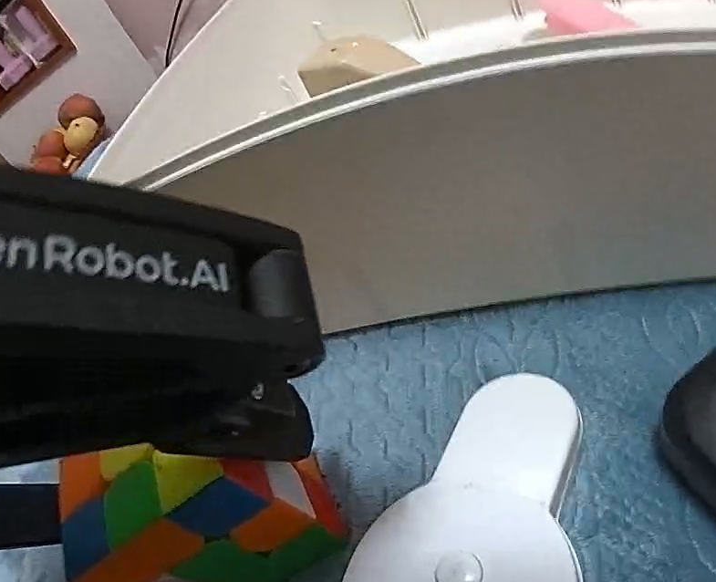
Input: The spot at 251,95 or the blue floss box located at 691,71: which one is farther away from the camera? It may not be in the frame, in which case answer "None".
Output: None
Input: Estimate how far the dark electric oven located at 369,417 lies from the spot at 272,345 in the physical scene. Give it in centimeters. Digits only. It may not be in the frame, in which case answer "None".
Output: None
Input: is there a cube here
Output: Yes.
